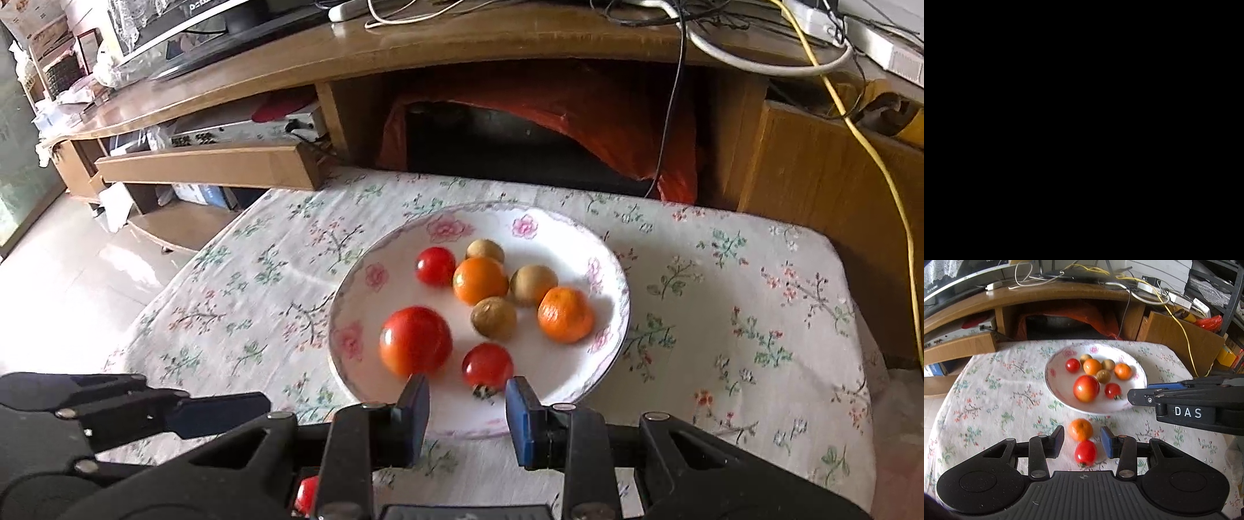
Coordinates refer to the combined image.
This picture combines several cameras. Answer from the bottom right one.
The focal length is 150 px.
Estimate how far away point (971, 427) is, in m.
0.194
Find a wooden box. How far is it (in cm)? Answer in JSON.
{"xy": [960, 348], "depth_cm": 29.0}
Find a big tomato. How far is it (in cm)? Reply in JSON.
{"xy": [1086, 388], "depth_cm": 22.6}
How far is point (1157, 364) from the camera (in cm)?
34.6
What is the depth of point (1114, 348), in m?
0.316
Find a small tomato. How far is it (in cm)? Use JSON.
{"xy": [1085, 452], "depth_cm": 18.0}
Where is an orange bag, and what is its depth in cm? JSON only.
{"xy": [1084, 318], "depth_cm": 39.9}
